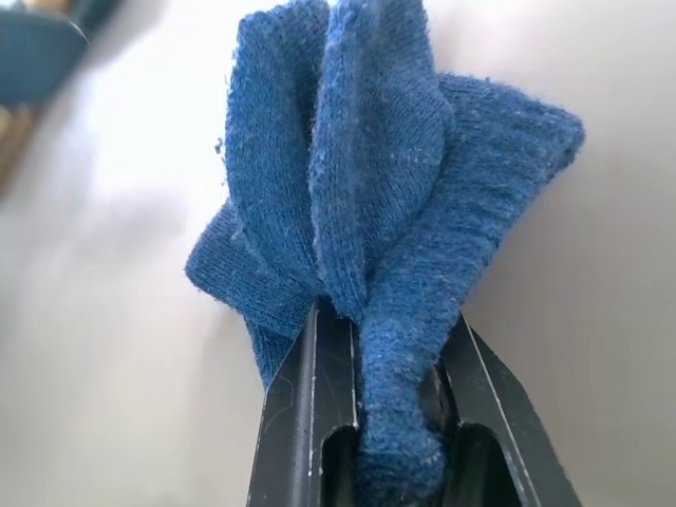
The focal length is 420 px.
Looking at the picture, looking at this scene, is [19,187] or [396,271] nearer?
[396,271]

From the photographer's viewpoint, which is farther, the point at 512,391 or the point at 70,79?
the point at 70,79

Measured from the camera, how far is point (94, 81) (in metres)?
0.236

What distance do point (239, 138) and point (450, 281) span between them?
0.045m

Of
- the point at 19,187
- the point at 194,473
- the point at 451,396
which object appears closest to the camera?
the point at 451,396

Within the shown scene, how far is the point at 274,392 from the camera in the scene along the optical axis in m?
0.062

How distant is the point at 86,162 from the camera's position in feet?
0.692

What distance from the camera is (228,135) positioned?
7.6cm

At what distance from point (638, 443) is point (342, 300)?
5.7 centimetres

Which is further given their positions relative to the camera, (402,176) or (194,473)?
(194,473)

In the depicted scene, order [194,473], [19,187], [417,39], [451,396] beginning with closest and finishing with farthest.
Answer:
[451,396] < [417,39] < [194,473] < [19,187]

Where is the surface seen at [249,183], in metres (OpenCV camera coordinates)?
(-0.015, -0.013, 0.078)

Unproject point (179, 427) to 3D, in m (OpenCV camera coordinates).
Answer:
(-0.046, 0.053, 0.125)

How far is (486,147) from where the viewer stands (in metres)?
0.080

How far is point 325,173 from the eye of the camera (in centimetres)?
7.2

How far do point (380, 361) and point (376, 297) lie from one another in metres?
0.012

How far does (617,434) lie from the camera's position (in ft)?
0.238

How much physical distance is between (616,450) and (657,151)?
0.057m

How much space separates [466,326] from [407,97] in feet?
0.150

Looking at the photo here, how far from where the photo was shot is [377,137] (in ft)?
0.265

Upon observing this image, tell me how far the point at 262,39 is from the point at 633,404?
0.092 metres

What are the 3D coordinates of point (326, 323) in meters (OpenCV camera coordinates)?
(-0.001, 0.012, 0.071)

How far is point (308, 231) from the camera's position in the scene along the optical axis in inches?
3.10
